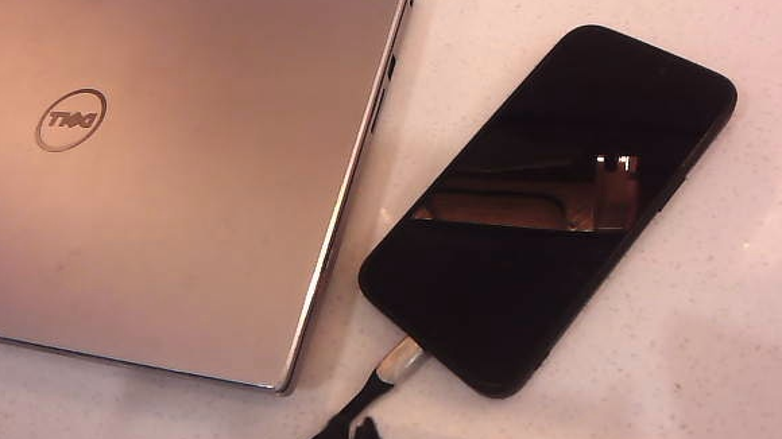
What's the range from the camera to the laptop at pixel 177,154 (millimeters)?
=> 290 millimeters.
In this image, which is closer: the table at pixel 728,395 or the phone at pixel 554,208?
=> The table.
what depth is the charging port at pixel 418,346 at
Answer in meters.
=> 0.23 meters.
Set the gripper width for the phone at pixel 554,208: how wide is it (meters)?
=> 0.08 meters.
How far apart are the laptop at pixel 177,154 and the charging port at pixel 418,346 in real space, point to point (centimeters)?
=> 15 centimeters.
